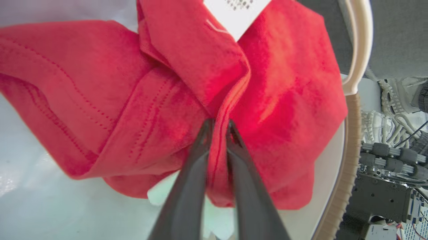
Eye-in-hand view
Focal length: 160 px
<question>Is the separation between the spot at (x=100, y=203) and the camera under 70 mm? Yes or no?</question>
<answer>No.</answer>
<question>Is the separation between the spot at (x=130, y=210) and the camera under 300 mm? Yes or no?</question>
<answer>Yes.</answer>
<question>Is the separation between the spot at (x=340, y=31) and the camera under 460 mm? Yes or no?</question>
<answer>Yes.</answer>
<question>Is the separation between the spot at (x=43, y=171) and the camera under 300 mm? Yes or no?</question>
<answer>Yes.</answer>
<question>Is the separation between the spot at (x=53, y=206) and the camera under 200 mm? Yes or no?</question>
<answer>Yes.</answer>
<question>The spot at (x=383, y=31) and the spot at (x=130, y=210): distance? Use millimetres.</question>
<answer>355 mm.</answer>
